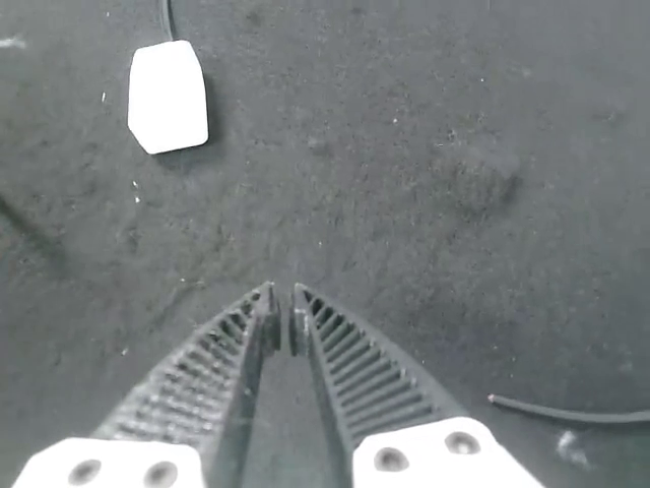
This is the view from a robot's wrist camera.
(1) Is the block at x=167, y=98 out past 12 centimeters from the camera?
A. Yes
B. No
Solution: A. Yes
(2) From where this photo was taken, how far away is the spot at x=382, y=88?
A. 21.7 centimeters
B. 34.0 centimeters
Solution: A. 21.7 centimeters
(3) How far away does the spot at x=452, y=199 sit from the point where this was shot?
A. 81.6 centimeters
B. 31.3 centimeters
C. 50.6 centimeters
D. 19.4 centimeters
Solution: D. 19.4 centimeters
(4) camera to the spot at x=244, y=245 distance pls
A. 19.5 centimeters
B. 32.7 centimeters
Solution: A. 19.5 centimeters
(5) The block at x=167, y=98 and the spot at x=174, y=107: distance?
Solution: 0.6 centimeters
(6) Camera-to-spot at x=174, y=107 range?
A. 9.6 centimeters
B. 4.7 centimeters
C. 20.0 centimeters
D. 41.4 centimeters
Solution: C. 20.0 centimeters
(7) What is the depth value of the spot at x=242, y=271?
A. 27.0 centimeters
B. 38.2 centimeters
C. 19.0 centimeters
Solution: C. 19.0 centimeters
